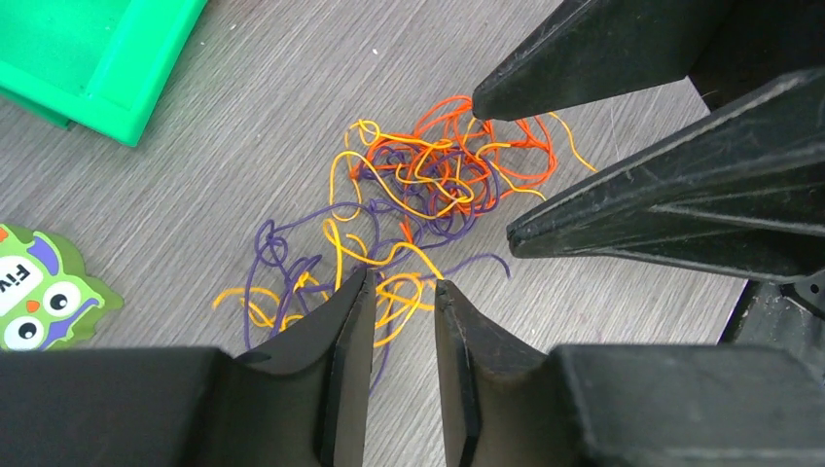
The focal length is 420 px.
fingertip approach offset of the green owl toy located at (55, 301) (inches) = 1.2
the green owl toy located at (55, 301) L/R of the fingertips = left
